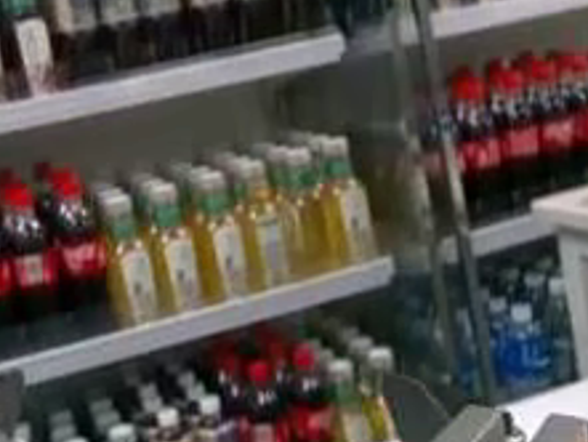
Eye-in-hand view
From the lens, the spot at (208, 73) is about 50 inches away.
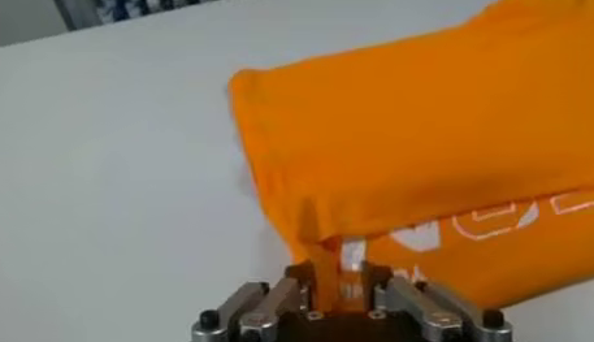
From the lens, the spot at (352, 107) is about 15 inches away.
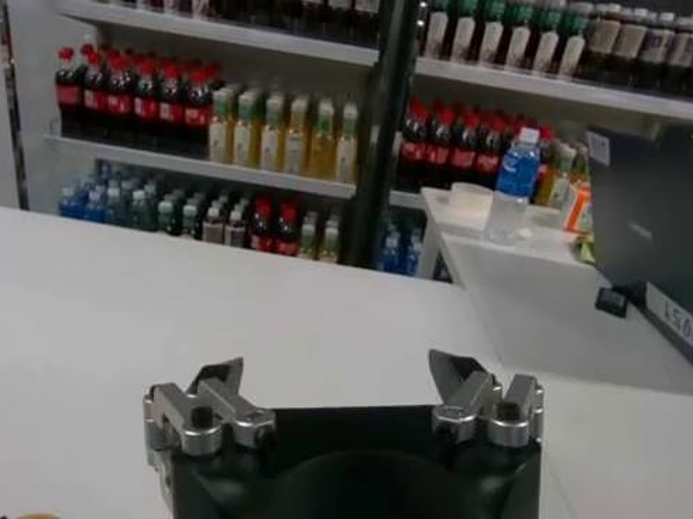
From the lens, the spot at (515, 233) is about 34 inches away.
